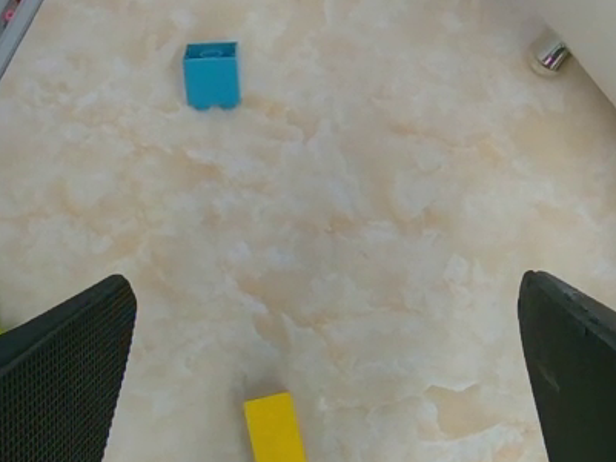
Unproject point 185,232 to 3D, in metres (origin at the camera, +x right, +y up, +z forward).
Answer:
(-0.071, -0.001, 0.389)

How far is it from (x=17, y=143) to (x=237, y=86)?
0.446ft

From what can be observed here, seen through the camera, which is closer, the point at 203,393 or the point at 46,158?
the point at 203,393

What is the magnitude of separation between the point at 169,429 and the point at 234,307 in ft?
0.240

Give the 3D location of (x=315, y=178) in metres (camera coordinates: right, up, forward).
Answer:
(0.005, 0.032, 0.400)

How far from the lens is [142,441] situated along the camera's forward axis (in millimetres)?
362

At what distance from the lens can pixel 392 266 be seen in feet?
1.274

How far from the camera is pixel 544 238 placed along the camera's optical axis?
0.395 metres

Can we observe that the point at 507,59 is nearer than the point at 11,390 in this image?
No

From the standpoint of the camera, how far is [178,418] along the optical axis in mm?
365

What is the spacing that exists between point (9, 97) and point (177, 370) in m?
0.196

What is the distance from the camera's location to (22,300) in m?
0.377

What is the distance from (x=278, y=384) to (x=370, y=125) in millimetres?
164

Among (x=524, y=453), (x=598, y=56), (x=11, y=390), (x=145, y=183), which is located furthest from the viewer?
(x=145, y=183)

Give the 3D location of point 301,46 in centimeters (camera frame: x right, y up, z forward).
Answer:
(-0.4, 11.8, 42.0)

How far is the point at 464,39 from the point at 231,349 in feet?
0.803

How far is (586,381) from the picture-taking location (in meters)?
0.109

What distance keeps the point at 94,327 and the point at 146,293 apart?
26.1 centimetres

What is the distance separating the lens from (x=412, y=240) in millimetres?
393

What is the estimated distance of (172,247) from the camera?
38.7 cm

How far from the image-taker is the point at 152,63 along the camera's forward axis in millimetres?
414

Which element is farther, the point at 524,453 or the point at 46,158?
the point at 46,158

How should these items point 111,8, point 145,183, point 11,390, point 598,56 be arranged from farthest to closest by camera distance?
1. point 111,8
2. point 145,183
3. point 598,56
4. point 11,390
